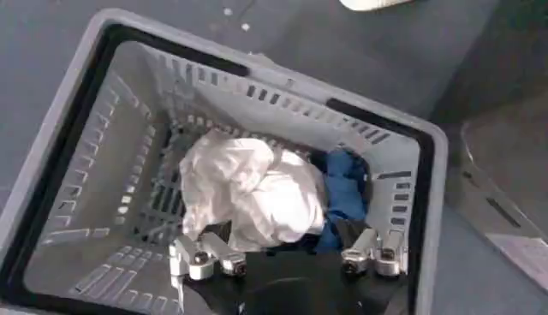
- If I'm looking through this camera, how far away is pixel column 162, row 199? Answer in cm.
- The camera is 42.0 cm from pixel column 162, row 199.
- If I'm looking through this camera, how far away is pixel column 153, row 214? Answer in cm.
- The camera is 41.2 cm from pixel column 153, row 214.
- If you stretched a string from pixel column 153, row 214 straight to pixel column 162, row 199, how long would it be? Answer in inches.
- It's about 1.0 in.
